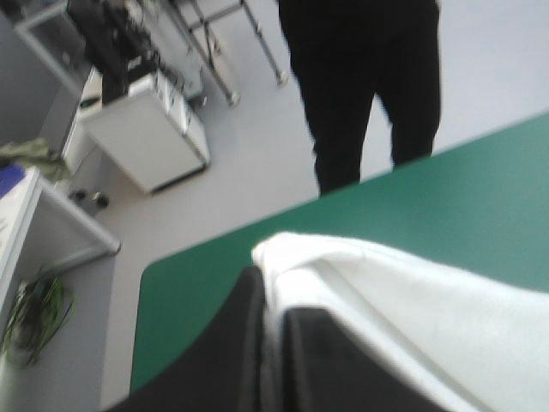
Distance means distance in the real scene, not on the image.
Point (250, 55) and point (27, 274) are 2.10 metres apart.
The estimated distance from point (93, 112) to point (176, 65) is 1.10 metres.
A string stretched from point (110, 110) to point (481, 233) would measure 1.83 metres.
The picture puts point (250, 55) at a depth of 3.25 metres.
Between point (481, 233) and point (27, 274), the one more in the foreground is point (481, 233).
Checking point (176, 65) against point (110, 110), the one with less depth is point (110, 110).
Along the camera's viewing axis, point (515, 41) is 2.04 metres out.
